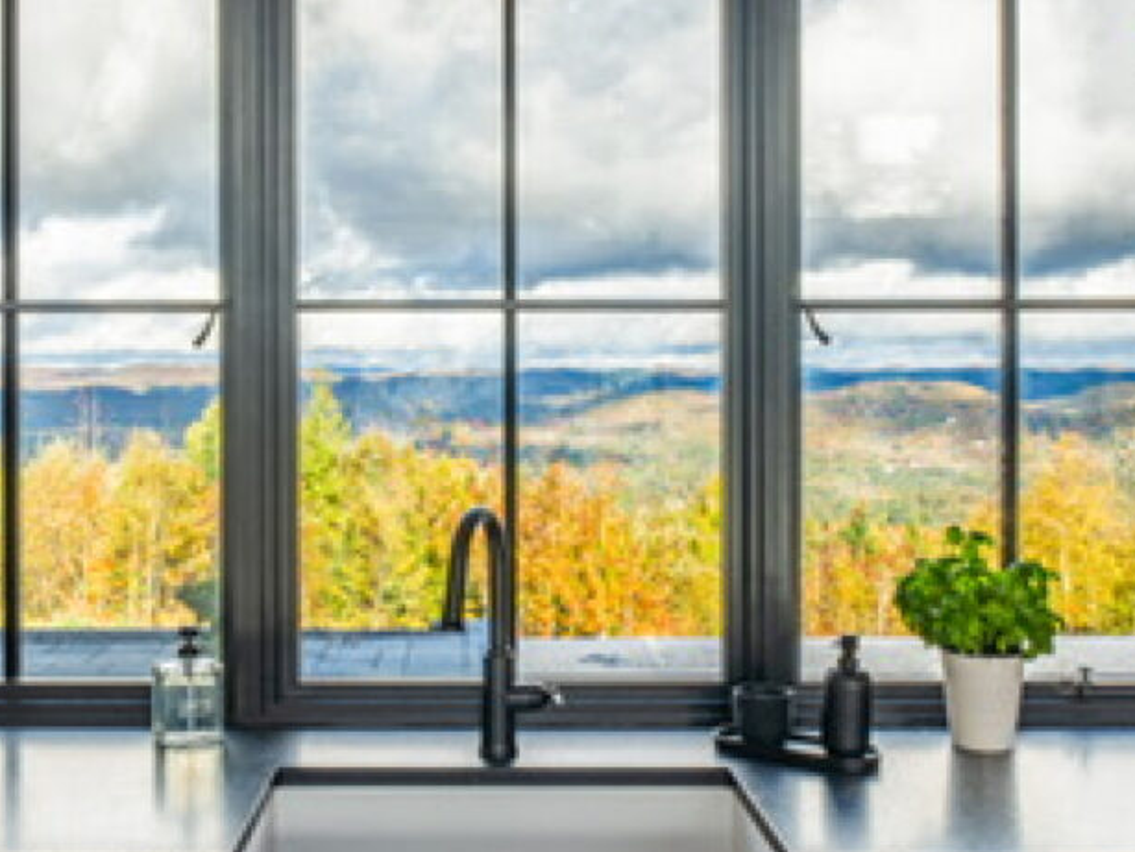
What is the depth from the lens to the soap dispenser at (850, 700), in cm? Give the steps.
Edges: (845, 634), (849, 766)
True size parallel to the image plane ≈ 19.1 cm
Apparent size = √((849 - 845)² + (766 - 634)²) = 132 px
Focal length ≈ 1470 px
Depth = focal length × true size / apparent size = 1470 × 19.1 / 132 = 212.7 cm
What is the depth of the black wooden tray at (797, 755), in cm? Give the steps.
Edges: (715, 738), (880, 766)
True size parallel to the image plane ≈ 24.4 cm
Apparent size = √((880 - 715)² + (766 - 738)²) = 167 px
Depth = focal length × true size / apparent size = 1470 × 24.4 / 167 = 214.8 cm
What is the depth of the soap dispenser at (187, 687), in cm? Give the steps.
Edges: (187, 627), (187, 747)
True size parallel to the image plane ≈ 18.5 cm
Apparent size = 747 - 627 = 120 px
Depth = focal length × true size / apparent size = 1470 × 18.5 / 120 = 226.6 cm
